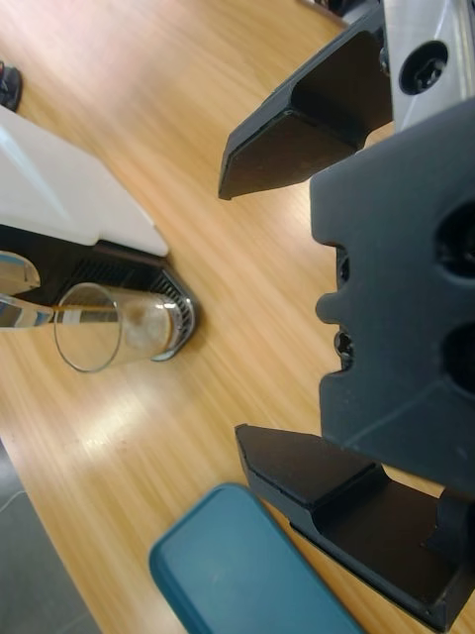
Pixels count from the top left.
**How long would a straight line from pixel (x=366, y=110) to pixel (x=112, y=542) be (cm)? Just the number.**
47.8

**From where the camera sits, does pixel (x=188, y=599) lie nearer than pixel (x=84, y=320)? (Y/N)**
N.

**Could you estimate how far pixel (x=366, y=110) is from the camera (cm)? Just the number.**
8.1

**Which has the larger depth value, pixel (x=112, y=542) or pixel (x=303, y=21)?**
pixel (x=112, y=542)

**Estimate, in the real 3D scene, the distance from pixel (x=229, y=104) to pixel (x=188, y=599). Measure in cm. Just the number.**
52.9

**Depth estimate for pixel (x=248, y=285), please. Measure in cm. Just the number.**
29.5

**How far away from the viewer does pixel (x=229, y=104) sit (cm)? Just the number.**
30.7

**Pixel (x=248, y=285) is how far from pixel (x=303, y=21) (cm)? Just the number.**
26.3

